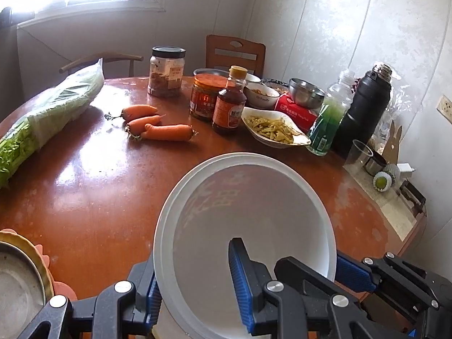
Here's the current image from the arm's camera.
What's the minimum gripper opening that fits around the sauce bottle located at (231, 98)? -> about 0.058 m
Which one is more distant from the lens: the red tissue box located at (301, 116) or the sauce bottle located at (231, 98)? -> the red tissue box
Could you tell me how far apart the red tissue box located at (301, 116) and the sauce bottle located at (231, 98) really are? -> about 0.243 m
